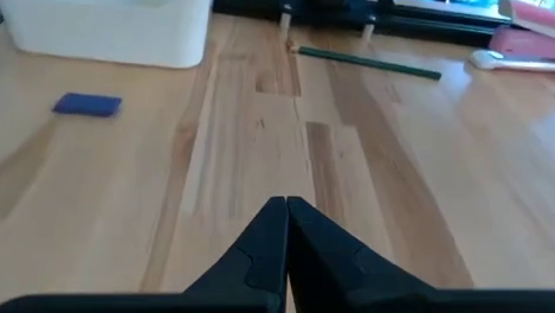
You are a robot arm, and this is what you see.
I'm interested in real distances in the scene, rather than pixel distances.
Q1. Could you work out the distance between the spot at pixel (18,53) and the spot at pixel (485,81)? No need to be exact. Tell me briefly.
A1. 19 in or so.

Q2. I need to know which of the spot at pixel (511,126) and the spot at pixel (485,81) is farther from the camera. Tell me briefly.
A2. Farther: the spot at pixel (485,81)

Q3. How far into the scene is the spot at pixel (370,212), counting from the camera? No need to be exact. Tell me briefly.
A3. Maybe 10 in.

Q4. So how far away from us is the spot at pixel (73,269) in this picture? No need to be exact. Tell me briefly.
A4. 8 in.

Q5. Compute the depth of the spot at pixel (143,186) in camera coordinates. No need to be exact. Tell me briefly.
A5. That's 10 in.

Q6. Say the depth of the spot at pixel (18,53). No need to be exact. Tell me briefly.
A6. Roughly 13 in.

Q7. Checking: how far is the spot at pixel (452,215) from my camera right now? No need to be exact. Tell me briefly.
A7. It's 11 in away.

